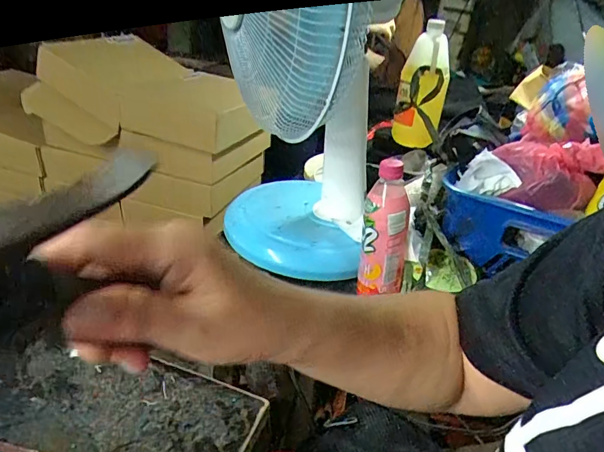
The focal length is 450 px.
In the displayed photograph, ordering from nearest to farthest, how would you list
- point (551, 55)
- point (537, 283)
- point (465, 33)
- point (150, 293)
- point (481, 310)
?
point (150, 293) → point (537, 283) → point (481, 310) → point (551, 55) → point (465, 33)

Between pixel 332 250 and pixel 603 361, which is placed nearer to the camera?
pixel 603 361

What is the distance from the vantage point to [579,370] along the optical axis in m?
0.216

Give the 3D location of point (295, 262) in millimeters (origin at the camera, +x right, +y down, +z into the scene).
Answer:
(-10, 55, 677)

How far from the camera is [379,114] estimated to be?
1383 millimetres

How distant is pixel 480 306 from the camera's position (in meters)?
0.322

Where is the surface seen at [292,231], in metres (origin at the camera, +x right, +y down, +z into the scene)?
(-0.015, 0.008, 0.709)

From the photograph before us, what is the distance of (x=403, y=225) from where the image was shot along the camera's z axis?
1.915 ft

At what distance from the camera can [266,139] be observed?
97.0 cm

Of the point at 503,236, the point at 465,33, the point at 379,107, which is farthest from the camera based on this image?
the point at 465,33

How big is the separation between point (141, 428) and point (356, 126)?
0.503 meters

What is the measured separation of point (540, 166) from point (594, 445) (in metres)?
0.483

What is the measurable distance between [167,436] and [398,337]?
0.190m

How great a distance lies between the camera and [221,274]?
20.0 centimetres

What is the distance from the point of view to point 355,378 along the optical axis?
29.5 cm

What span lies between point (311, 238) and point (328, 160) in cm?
12.9

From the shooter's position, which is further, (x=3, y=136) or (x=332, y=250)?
(x=3, y=136)

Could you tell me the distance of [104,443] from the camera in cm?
33.3

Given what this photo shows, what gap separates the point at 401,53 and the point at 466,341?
1.132m

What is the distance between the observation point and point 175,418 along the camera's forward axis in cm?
35.4

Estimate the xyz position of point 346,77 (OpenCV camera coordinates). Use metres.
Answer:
(0.049, -0.163, 0.492)

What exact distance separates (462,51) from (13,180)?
1.561m

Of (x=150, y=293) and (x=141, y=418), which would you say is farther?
(x=141, y=418)
